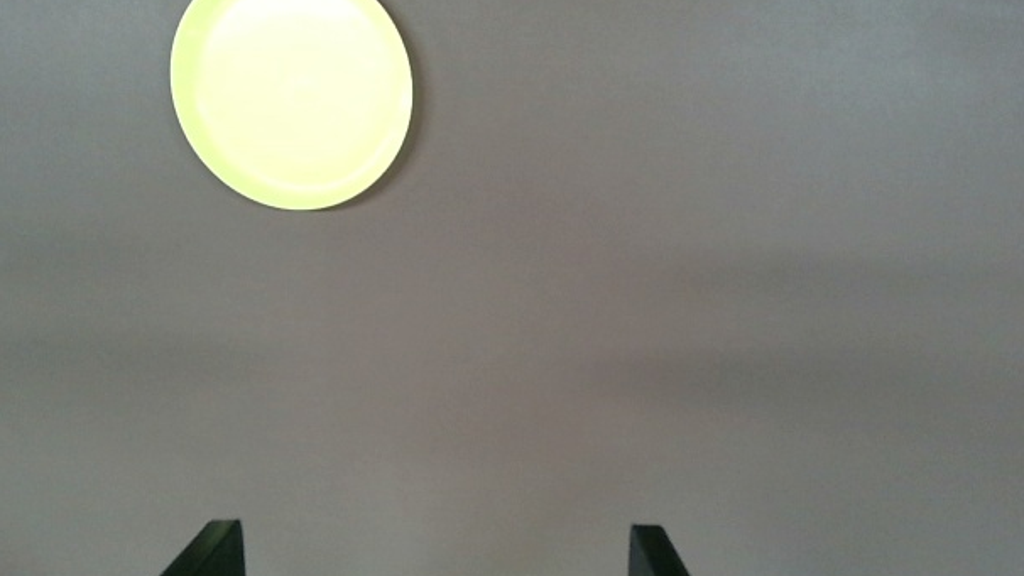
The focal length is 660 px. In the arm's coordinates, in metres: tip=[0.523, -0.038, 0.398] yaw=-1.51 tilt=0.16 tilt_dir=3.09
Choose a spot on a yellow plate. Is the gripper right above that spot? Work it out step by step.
Yellow plate: at (289, 59)
Where the gripper would land: (478, 244)
Error right in the picture ~ -0.144 m
Error up in the picture ~ 0.148 m
Picture right, in the arm's axes = (cos(yaw), sin(yaw)) = (cos(-1.51), sin(-1.51)) = (0.061, -0.998)
Picture up, in the arm's axes = (-sin(yaw), cos(yaw)) = (0.998, 0.061)
Move = error right * picture right + error up * picture up = -0.144 * (0.061, -0.998) + 0.148 * (0.998, 0.061) = (0.139, 0.153) m
Target = tip + move = (0.523, -0.038) + (0.139, 0.153) = (0.662, 0.115) m
Distance to move = sqrt(0.139**2 + 0.153**2) = 0.207 m
Lined up (within 0.02 m)? 0.207 >= 0.02, so no
